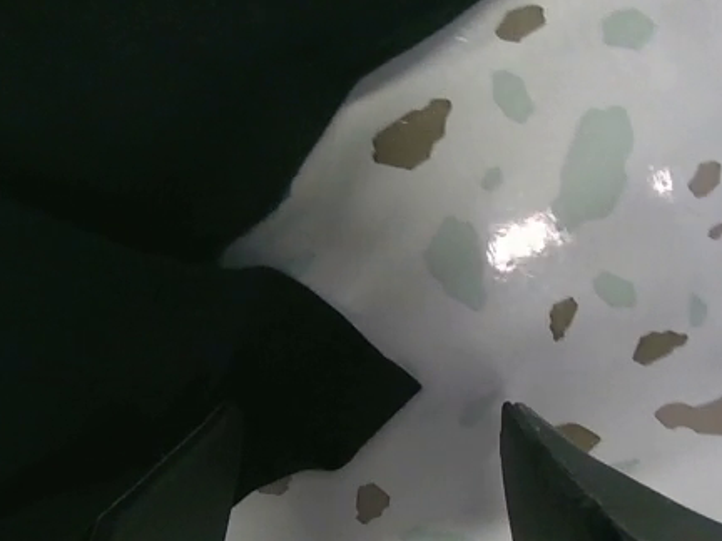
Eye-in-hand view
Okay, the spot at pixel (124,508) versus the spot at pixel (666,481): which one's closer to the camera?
The spot at pixel (124,508).
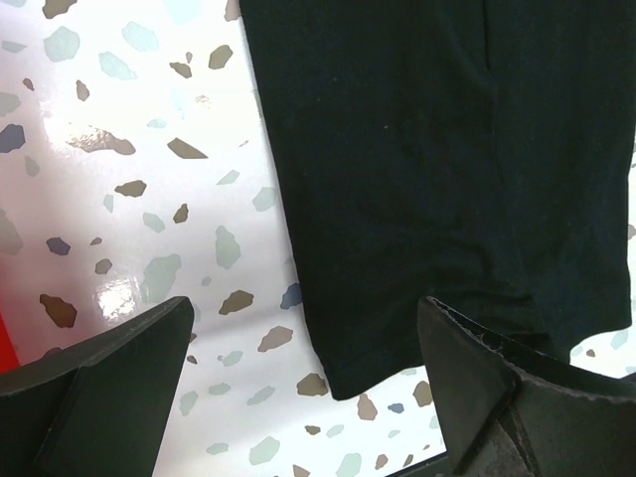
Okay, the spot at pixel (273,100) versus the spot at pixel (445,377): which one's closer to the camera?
The spot at pixel (445,377).
